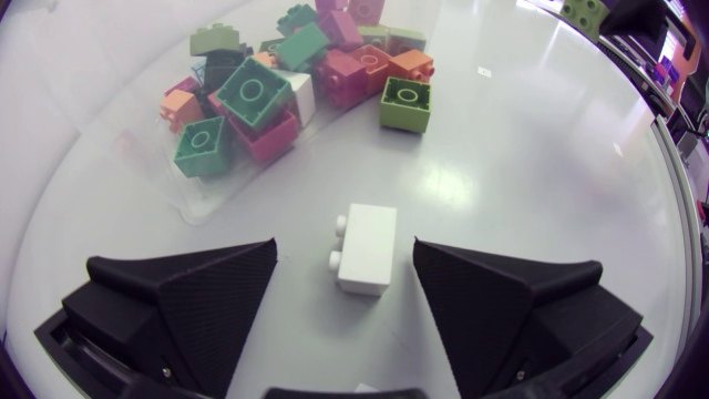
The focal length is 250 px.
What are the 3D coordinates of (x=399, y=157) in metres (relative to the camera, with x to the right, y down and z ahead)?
(0.034, -0.014, 0.153)

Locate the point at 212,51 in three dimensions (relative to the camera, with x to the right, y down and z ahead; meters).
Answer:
(-0.050, -0.049, 0.076)

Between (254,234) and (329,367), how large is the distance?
7.9cm

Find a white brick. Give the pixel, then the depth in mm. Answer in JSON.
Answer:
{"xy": [368, 248], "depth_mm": 86}

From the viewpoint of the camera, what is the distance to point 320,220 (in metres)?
0.132

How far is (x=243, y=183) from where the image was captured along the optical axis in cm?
14.3

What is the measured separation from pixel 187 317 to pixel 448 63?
0.268 metres

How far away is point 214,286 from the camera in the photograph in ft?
0.197

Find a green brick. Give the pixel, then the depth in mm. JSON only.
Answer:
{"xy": [404, 102], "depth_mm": 152}

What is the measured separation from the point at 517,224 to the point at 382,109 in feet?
0.361

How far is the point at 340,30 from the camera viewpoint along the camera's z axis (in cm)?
11.9

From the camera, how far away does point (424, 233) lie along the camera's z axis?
4.93 inches

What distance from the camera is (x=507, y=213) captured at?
0.417ft

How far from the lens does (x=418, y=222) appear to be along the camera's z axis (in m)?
0.129

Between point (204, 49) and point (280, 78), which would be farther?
point (280, 78)

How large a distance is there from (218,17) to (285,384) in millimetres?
154

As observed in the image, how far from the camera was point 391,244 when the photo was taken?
0.087m

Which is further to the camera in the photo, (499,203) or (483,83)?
(483,83)

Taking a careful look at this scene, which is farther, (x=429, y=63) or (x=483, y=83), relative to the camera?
(x=483, y=83)
